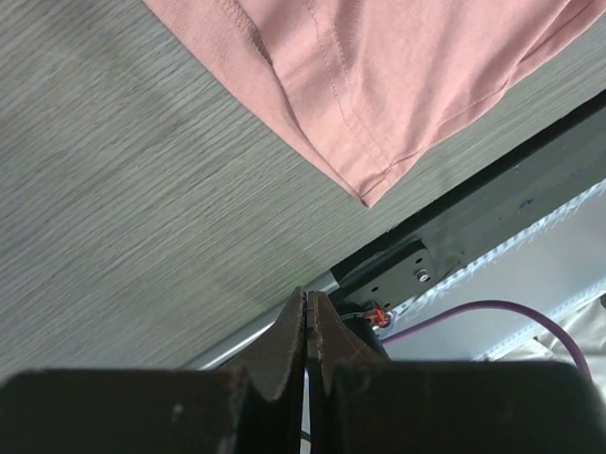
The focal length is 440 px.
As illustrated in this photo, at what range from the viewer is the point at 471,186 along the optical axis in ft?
1.002

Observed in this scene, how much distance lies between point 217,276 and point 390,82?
0.144m

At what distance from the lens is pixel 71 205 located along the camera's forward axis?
18.4cm

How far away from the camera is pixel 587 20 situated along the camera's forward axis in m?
0.203

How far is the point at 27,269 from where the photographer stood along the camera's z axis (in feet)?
0.651

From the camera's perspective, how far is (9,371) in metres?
0.243

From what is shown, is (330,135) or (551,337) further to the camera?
(551,337)

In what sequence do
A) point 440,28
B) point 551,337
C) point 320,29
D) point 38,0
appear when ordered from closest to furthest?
point 38,0 < point 320,29 < point 440,28 < point 551,337

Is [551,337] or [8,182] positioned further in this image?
[551,337]

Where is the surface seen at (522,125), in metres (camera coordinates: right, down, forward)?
(0.141, -0.065, 0.274)

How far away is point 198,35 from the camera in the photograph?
6.08 inches

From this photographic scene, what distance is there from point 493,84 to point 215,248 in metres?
0.169

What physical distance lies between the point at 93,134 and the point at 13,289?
9.2 cm

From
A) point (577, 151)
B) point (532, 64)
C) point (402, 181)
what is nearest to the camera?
point (532, 64)

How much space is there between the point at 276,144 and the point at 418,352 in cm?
40.9

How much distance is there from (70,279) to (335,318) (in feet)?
0.519

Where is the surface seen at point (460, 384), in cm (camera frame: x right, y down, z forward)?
(1.2, 1.2, 3.3)

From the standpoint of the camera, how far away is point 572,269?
541 millimetres

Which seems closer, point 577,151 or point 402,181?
point 402,181

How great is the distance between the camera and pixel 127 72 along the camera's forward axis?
0.507 feet

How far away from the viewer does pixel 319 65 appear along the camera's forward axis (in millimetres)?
173

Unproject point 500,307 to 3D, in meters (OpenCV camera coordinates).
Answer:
(0.154, 0.063, 0.332)

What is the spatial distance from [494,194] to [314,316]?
0.256 m
